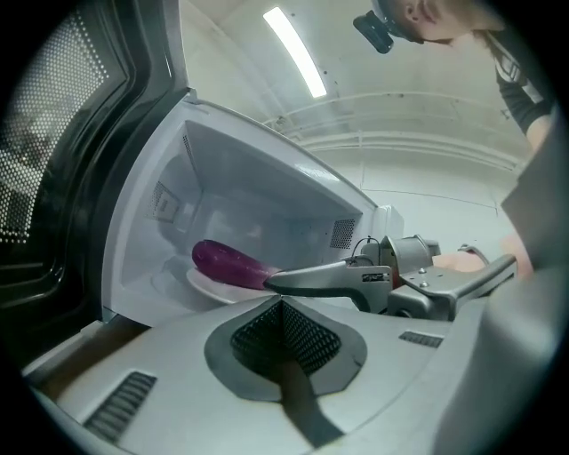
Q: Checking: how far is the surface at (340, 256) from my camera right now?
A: 22.6 centimeters
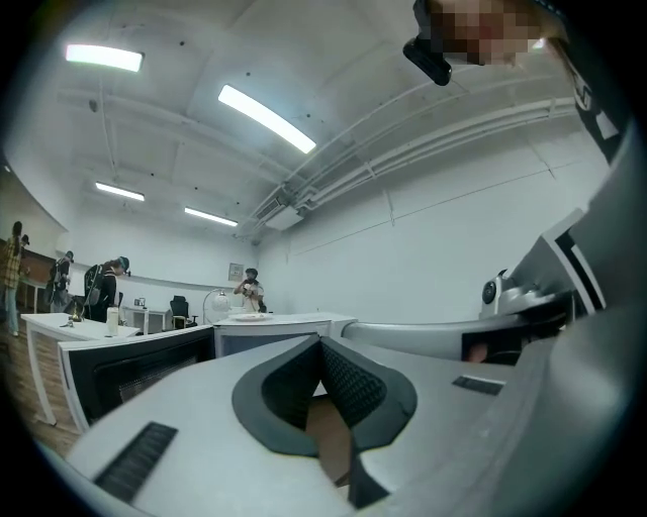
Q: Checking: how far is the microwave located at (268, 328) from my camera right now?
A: 39.2 centimeters
